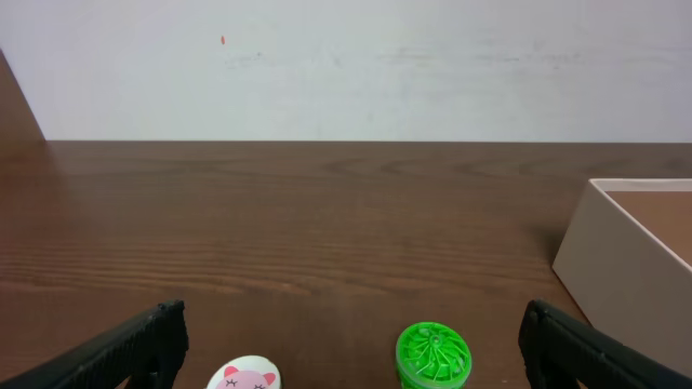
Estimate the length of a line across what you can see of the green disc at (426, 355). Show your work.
True size ≈ 5.1 cm
Edges: (396, 355), (470, 355)
Apparent size = 470 - 396 = 74 px
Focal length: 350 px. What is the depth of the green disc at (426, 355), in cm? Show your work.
Depth = focal length * true size / apparent size = 350 * 5.1 / 74 = 24.1 cm
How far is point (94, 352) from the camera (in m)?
0.065
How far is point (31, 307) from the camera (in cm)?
30.3
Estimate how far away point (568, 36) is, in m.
0.515
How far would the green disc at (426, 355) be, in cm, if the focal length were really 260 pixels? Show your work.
Depth = focal length * true size / apparent size = 260 * 5.1 / 74 = 17.9 cm
